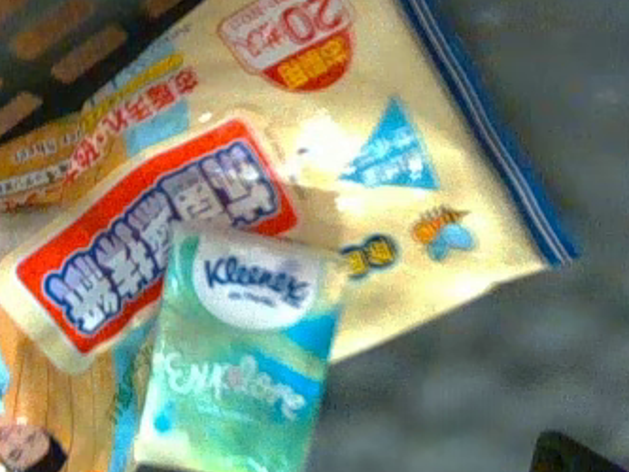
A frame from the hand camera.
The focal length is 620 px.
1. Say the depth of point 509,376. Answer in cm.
Close to 21.9 cm.
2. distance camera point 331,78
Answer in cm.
Around 18.0 cm.
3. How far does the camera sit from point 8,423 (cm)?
That's 16.6 cm.
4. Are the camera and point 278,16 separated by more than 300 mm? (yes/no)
No.
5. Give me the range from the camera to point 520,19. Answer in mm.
It's 210 mm away.
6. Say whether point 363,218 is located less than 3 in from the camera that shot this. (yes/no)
No.
